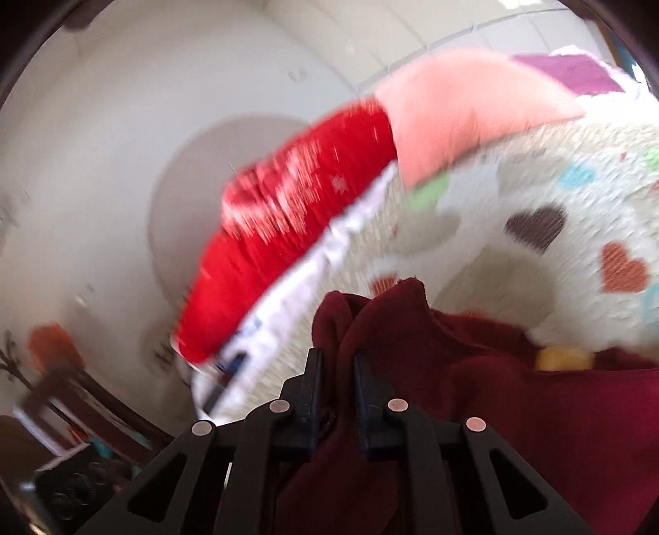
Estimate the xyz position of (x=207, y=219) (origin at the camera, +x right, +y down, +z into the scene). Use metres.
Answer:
(-0.689, -0.398, 1.255)

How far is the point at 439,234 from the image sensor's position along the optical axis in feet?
1.00

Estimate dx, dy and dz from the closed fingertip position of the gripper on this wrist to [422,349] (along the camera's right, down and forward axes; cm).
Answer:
(5.2, -0.2, 1.0)

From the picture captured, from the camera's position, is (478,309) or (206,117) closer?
(478,309)

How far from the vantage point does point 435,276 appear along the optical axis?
0.27 meters

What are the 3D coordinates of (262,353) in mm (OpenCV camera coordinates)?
(-123, 111, 433)

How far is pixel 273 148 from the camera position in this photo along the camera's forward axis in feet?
4.56

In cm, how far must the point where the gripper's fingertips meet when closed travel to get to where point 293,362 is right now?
23.3

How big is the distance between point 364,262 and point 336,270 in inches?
2.27

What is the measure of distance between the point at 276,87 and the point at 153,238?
1.30 m

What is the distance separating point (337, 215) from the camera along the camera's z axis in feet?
1.82

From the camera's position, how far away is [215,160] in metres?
1.22

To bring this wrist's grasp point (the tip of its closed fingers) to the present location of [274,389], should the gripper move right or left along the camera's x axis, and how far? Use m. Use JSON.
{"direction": "left", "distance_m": 0.082}

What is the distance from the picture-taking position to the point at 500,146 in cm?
29.5

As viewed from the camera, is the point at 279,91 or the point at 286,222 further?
the point at 279,91

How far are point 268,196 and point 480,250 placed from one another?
45.3 centimetres

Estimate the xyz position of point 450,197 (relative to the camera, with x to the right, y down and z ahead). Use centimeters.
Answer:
(17.3, -13.7, 32.6)

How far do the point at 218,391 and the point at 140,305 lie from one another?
3.485 feet

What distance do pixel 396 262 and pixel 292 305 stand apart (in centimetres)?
22.1

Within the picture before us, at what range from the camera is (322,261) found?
0.49 meters

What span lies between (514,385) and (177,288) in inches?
57.92

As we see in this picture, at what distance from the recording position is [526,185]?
0.23 metres

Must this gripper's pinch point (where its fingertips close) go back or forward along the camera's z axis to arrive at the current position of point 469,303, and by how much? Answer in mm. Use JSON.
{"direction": "forward", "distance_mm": 87}

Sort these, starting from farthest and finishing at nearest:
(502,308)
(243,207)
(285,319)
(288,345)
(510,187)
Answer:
(243,207), (285,319), (288,345), (510,187), (502,308)

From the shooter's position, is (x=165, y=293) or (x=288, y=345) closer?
(x=288, y=345)

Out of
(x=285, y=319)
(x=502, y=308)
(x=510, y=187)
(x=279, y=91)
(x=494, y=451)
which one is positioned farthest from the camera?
(x=279, y=91)

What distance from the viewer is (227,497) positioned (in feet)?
0.13
